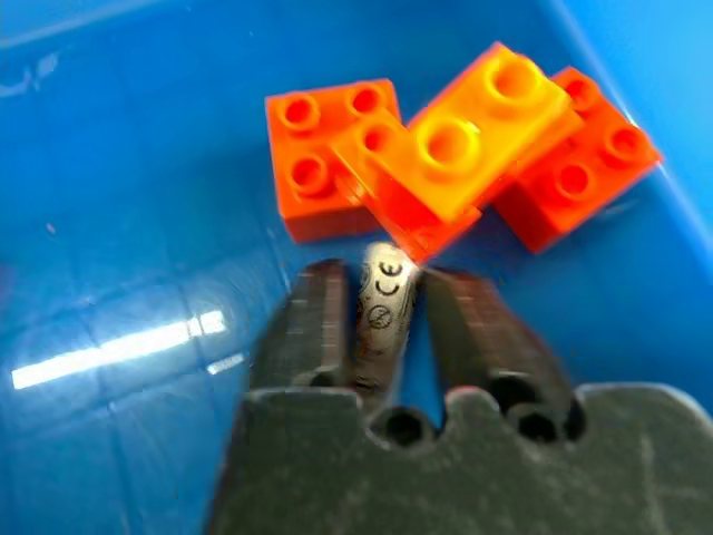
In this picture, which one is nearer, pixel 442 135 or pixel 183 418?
pixel 442 135

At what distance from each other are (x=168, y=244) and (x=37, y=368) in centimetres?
4.5

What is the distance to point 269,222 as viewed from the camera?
0.121m

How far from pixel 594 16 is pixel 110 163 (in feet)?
0.482

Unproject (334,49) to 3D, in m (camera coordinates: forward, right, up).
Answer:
(0.135, -0.005, 0.067)

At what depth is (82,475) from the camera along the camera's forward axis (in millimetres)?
104

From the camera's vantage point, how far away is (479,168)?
77 mm

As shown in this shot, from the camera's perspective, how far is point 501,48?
79mm

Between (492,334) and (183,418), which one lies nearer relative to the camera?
(492,334)

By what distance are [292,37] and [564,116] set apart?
9.0 cm

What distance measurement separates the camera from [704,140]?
0.371ft

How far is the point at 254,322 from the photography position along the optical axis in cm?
11.3

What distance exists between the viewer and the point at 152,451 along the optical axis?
0.105 metres

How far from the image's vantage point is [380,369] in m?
0.102

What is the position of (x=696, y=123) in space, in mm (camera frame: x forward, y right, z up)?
(114, 91, 38)

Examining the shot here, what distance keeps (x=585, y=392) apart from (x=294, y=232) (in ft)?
0.242
